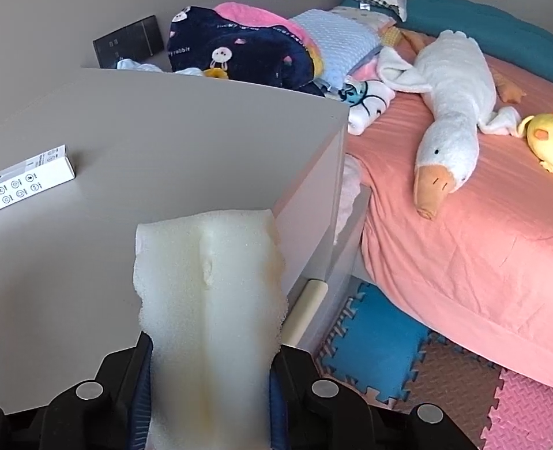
When you look at this picture and think about how far things are from the camera, which would you say is nearer, the spot at pixel (237, 331) or the goose plush at (448, 107)?
=> the spot at pixel (237, 331)
What depth does the camera see the spot at pixel (412, 276) at?
=> approximately 0.832m
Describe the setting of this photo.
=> It is a bedroom with a grey table beside a bed covered in a pink-orange sheet, and interlocking foam mats on the floor.
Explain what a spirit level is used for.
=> A spirit level is used to check whether a surface is perfectly horizontal or vertical.
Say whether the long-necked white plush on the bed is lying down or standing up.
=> Lying down
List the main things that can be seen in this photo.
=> A pale foam-like piece at the gripper, a grey tabletop, a small white box, a dark box, a bed with plush toys and bedding, and foam floor mats.
